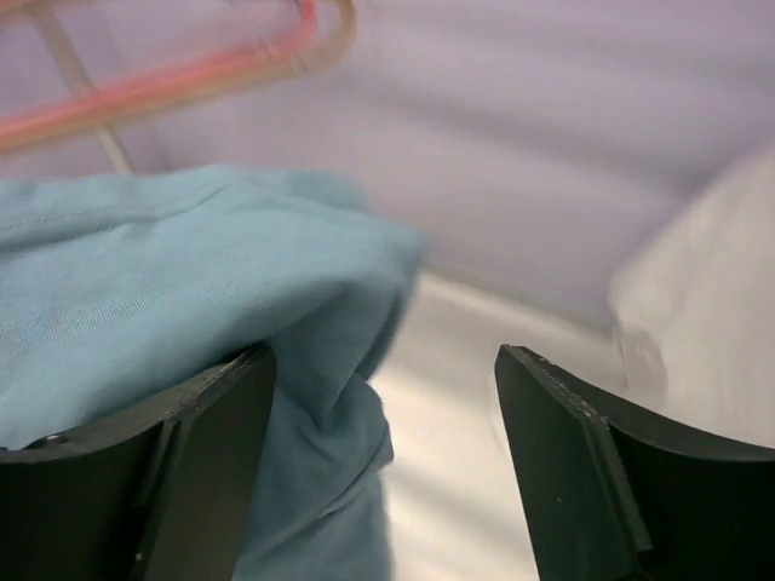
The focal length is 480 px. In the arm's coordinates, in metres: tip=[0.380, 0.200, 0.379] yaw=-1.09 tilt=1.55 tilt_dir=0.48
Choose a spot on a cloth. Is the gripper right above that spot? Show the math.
Cloth: at (138, 279)
Going straight down, the gripper lands at: (408, 573)
Offset right in the picture ≈ -0.073 m
Offset up in the picture ≈ 0.016 m
Picture right, in the arm's axes = (cos(yaw), sin(yaw)) = (cos(-1.09), sin(-1.09)) = (0.462, -0.887)
Picture up, in the arm's axes = (-sin(yaw), cos(yaw)) = (0.887, 0.462)
Move = offset right * picture right + offset up * picture up = -0.073 * (0.462, -0.887) + 0.016 * (0.887, 0.462) = (-0.020, 0.072) m
Target = tip + move = (0.380, 0.200) + (-0.020, 0.072) = (0.360, 0.272) m
Distance to move = sqrt((-0.020)^2 + 0.072^2) = 0.075 m
Lined up (within 0.02 m)? 0.075 >= 0.02, so no
